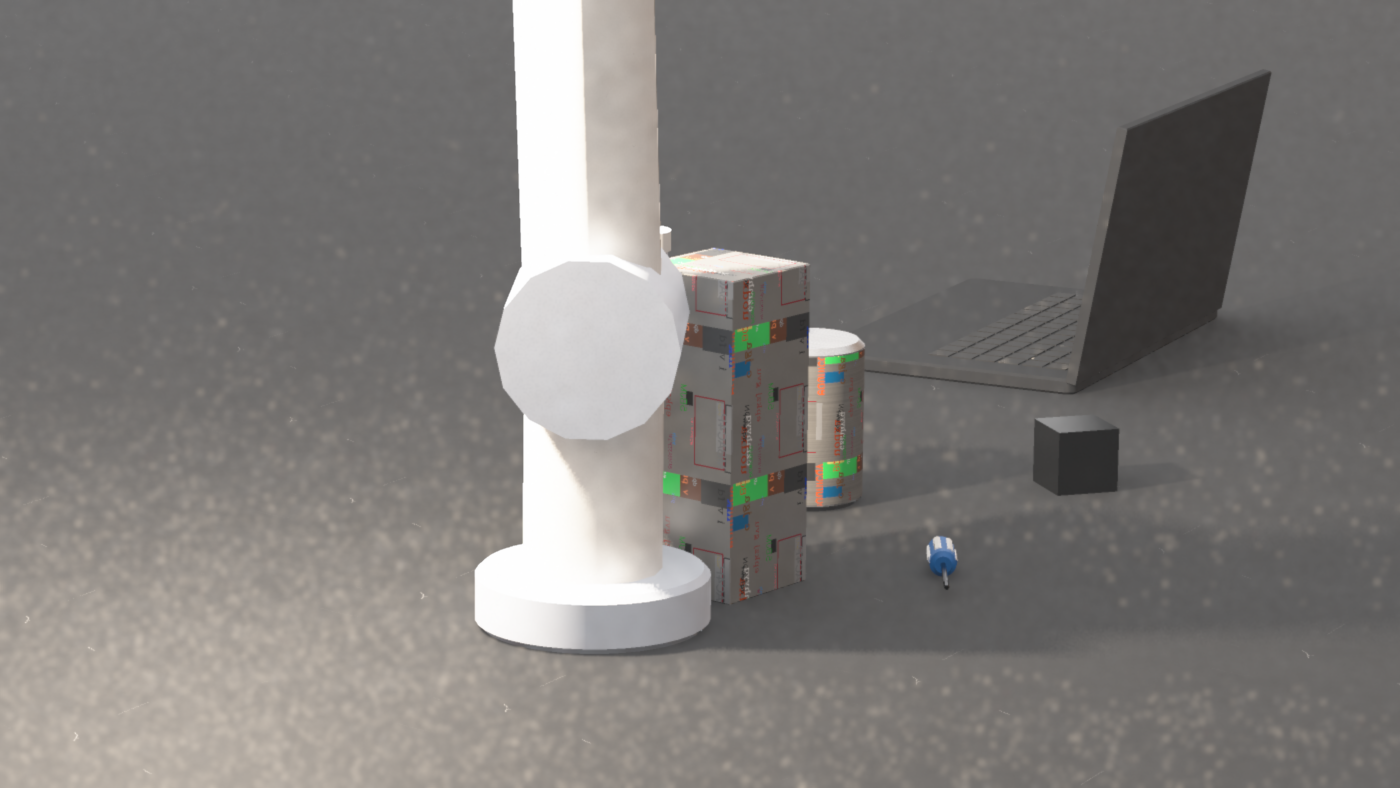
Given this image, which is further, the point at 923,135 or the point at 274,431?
the point at 923,135

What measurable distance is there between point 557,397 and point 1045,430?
523mm

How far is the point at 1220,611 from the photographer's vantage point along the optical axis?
8.822 ft

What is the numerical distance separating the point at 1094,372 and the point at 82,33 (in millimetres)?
2024

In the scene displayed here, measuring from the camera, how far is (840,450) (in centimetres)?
291.1

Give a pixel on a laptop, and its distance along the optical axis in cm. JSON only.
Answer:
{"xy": [1131, 269], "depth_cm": 329.8}

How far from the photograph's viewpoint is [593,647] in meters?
2.581

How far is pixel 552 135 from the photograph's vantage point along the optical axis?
254.8cm

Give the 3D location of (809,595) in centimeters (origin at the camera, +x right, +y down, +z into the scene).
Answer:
(6.7, 12.4, 271.6)

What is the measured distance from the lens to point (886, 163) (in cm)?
422.2

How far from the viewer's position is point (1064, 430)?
2.962m

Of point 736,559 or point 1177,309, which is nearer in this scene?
point 736,559

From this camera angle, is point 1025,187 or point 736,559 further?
point 1025,187

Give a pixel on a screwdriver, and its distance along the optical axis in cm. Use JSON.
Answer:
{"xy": [942, 558], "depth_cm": 275.3}

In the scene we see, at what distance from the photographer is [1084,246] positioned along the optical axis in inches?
150.58

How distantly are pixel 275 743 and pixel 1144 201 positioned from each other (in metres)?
1.088

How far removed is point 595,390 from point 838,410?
1.235 ft

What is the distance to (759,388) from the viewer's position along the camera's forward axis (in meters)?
2.683

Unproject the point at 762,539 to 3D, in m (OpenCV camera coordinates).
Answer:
(0.038, 0.089, 2.708)
